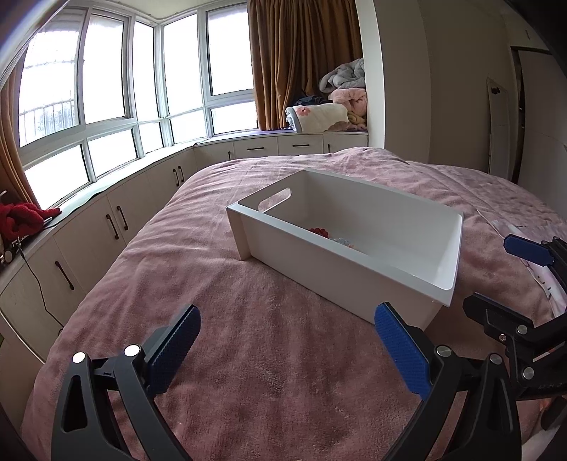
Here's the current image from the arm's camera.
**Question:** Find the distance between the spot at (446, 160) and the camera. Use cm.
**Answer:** The spot at (446, 160) sits about 128.8 cm away.

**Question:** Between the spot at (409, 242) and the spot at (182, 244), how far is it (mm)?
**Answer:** Straight line: 398 mm.

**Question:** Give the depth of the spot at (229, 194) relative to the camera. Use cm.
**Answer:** I'd say 55.2 cm.

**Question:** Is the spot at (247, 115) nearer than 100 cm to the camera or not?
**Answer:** No.

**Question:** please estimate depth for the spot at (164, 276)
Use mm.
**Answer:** Depth: 310 mm.

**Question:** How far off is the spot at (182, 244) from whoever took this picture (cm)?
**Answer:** About 38.0 cm.

